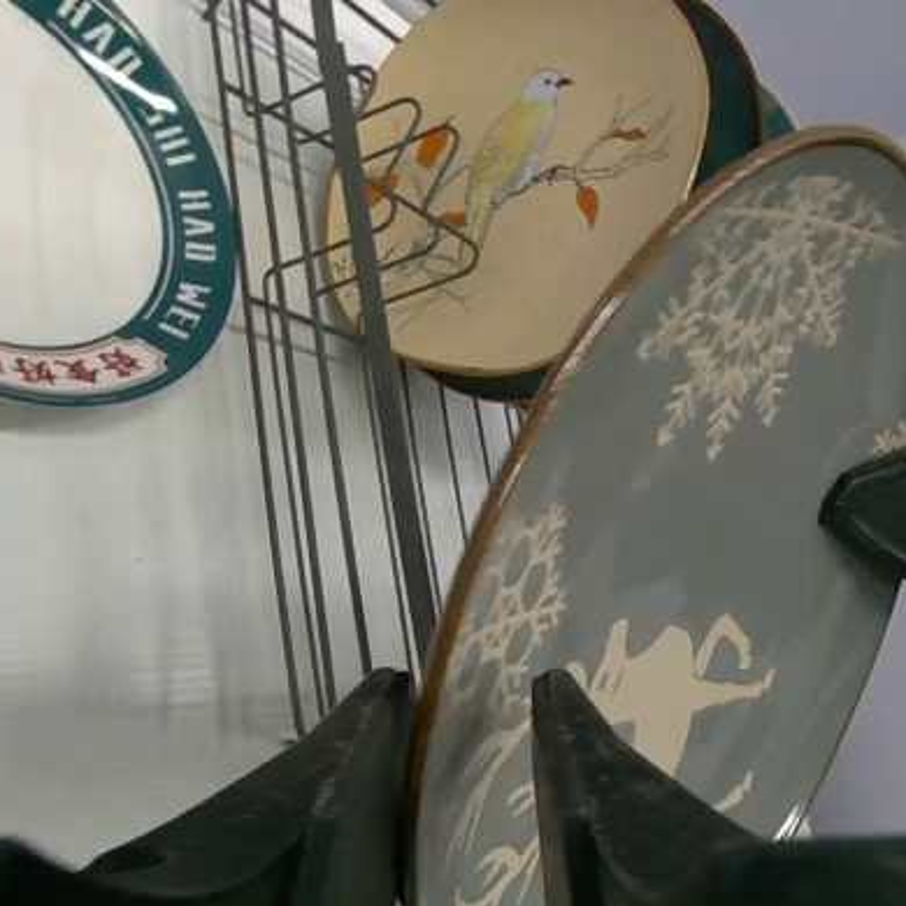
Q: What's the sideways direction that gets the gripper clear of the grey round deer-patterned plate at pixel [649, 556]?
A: left
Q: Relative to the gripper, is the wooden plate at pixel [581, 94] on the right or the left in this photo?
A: right
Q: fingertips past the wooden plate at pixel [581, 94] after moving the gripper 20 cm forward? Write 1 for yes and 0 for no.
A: 0
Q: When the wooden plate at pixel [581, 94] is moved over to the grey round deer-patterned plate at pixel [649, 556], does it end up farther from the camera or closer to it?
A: closer
